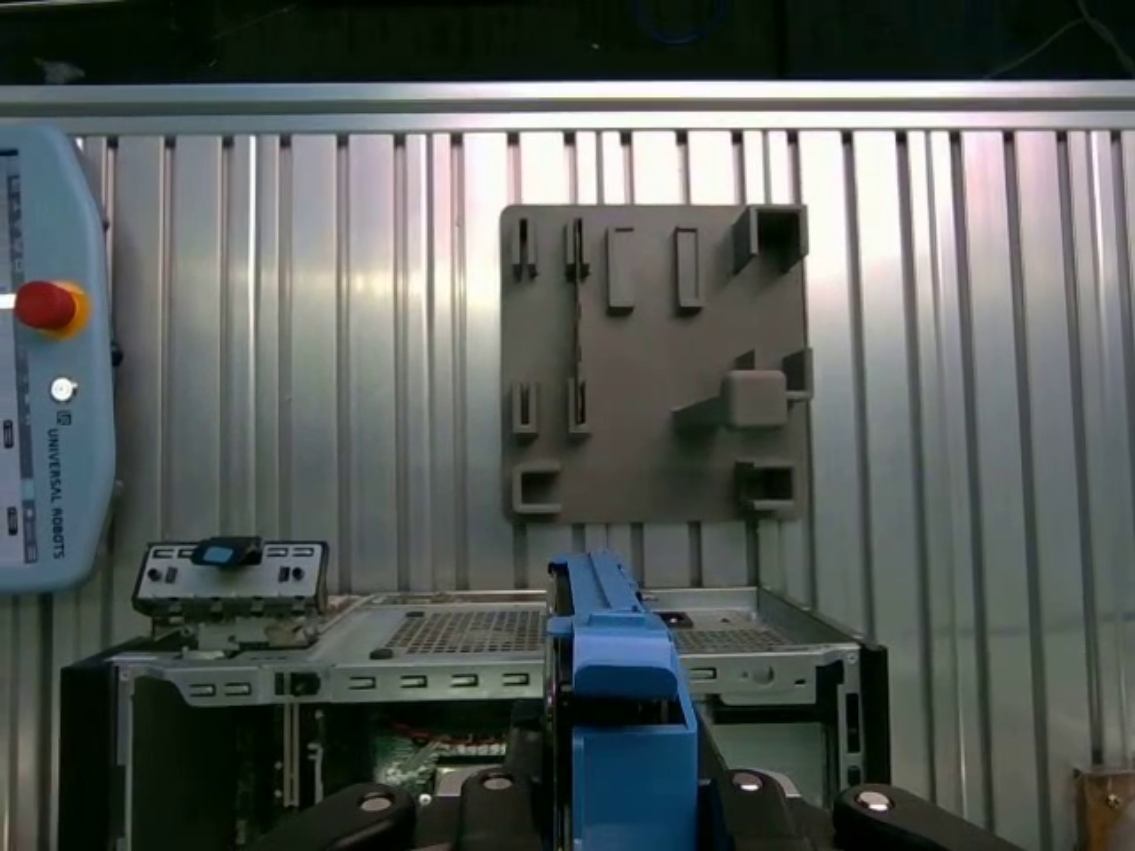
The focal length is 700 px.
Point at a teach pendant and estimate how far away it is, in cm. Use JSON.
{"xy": [45, 353], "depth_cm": 42.9}
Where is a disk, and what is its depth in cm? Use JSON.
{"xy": [616, 708], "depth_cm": 12.2}
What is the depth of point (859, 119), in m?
0.50
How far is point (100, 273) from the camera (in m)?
0.44
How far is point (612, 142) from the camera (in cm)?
49.1
